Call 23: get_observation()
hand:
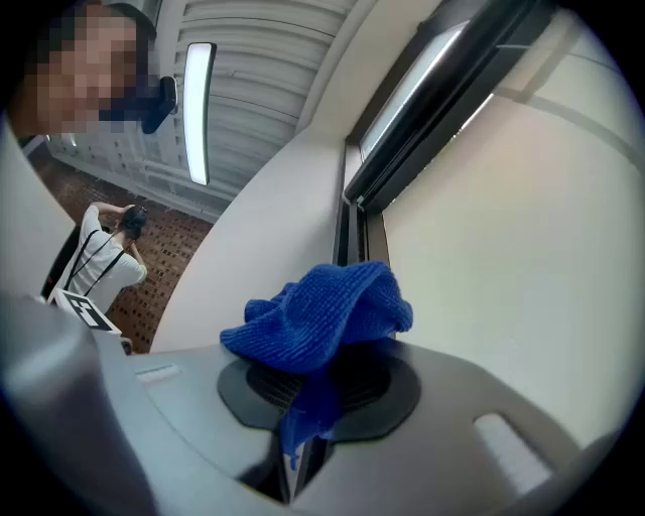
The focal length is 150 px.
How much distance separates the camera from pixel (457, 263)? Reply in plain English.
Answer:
Approximately 165 millimeters.
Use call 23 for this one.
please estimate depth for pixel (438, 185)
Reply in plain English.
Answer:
It's about 227 millimeters away.
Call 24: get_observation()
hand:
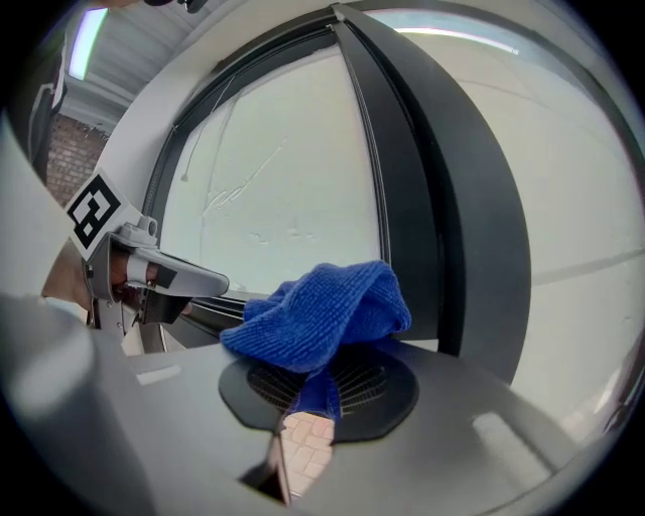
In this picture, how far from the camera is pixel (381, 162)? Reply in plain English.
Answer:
Its depth is about 119 millimeters.
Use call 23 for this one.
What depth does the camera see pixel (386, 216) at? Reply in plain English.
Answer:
It's about 363 millimeters away.
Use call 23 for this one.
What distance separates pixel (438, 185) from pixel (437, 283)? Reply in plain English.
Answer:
Best guess: 183 millimeters.
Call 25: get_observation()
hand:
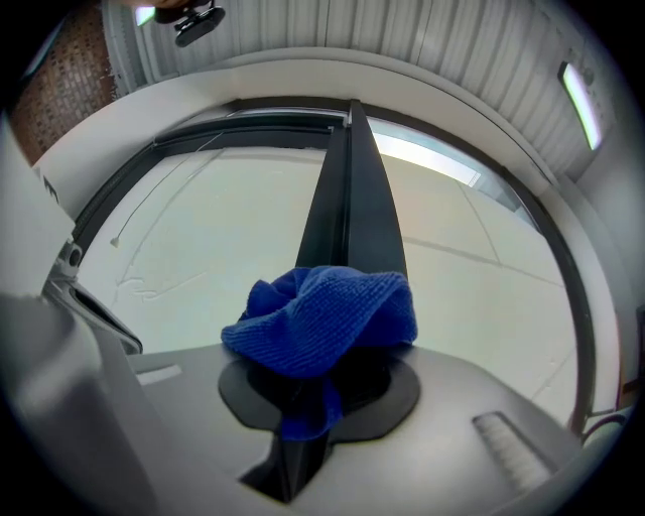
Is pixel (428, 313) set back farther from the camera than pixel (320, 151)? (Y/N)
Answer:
N.
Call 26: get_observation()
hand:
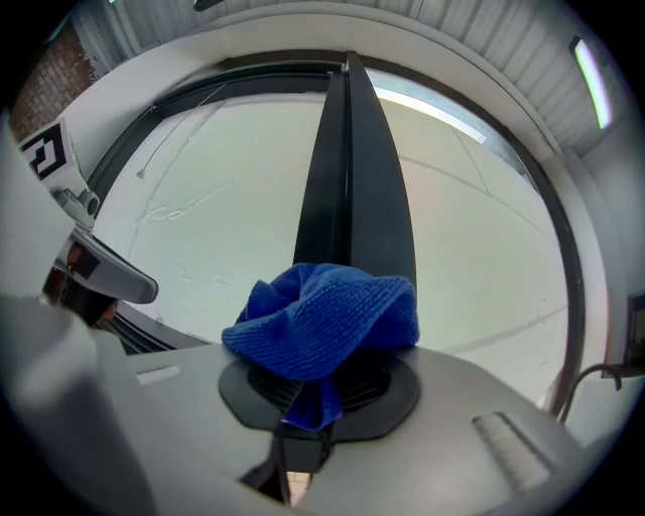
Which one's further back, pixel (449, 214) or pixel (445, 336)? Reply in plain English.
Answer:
Pixel (449, 214) is further away.
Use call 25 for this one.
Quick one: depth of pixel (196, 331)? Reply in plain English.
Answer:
166 millimeters, roughly.
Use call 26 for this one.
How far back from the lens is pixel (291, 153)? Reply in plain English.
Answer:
Close to 278 millimeters.
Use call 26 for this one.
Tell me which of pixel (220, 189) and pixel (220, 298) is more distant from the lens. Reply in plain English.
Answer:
Looks like pixel (220, 189).
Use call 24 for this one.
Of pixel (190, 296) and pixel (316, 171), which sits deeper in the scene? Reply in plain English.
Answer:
pixel (316, 171)
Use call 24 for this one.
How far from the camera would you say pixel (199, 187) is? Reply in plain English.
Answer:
Around 349 millimeters.
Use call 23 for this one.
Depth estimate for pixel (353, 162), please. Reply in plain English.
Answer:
Maybe 662 millimeters.
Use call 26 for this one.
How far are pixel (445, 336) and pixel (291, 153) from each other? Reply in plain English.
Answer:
They're about 445 millimeters apart.
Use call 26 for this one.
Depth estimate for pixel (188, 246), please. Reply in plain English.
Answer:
Around 209 millimeters.
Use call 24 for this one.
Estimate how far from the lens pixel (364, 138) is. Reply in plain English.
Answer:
199 millimeters, roughly.
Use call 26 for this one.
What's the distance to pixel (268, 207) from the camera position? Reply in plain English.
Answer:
238 millimeters from the camera.
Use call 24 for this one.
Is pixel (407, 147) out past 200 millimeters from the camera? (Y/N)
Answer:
N.
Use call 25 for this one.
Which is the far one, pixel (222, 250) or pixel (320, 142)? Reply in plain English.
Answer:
Pixel (320, 142), by depth.
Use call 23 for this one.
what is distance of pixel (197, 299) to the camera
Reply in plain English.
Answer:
About 205 millimeters.
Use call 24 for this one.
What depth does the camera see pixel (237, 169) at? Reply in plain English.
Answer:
I'd say 291 millimeters.
